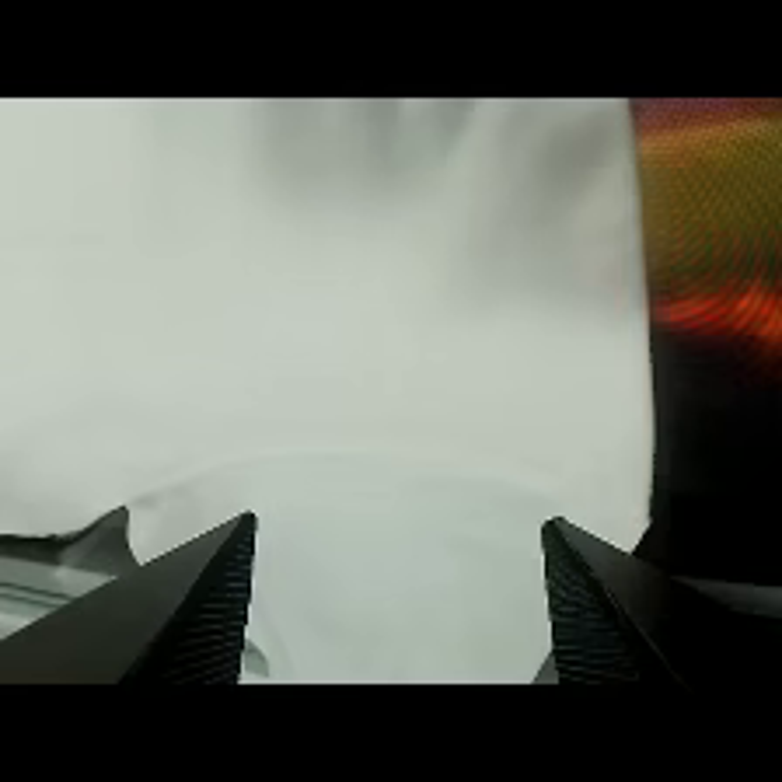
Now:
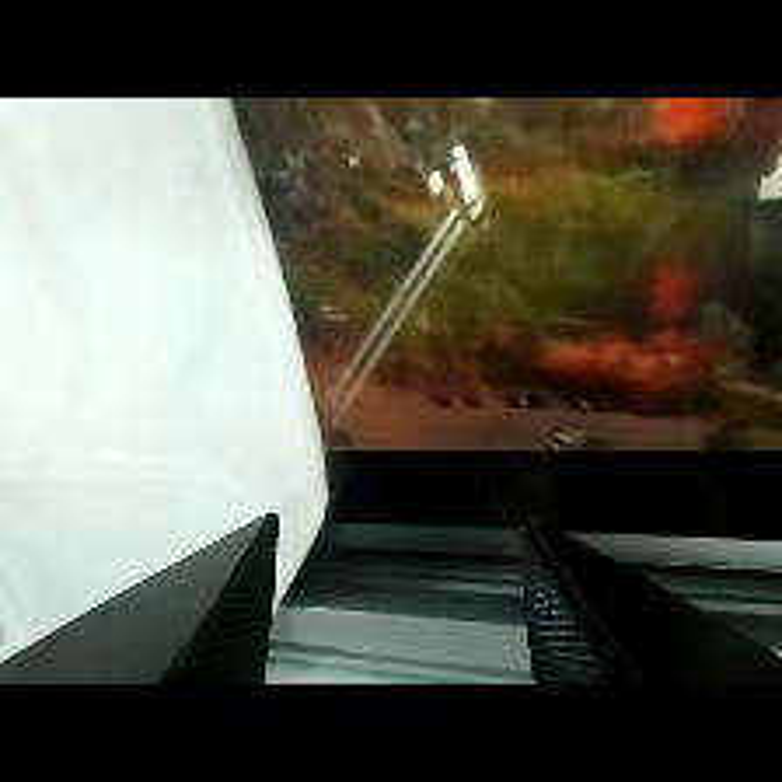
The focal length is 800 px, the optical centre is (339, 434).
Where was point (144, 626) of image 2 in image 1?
on the gripper
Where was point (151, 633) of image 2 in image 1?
on the gripper
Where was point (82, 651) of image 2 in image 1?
on the gripper
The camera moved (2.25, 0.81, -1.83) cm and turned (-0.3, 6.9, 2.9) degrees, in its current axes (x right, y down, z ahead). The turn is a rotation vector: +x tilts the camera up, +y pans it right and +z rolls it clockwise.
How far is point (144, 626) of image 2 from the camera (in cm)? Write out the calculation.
In image 1: it moves with the camera, so can't triangulate
Depth ≈ 12.5 cm
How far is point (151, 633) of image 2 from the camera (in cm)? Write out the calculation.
In image 1: it moves with the camera, so can't triangulate
Depth ≈ 12.6 cm
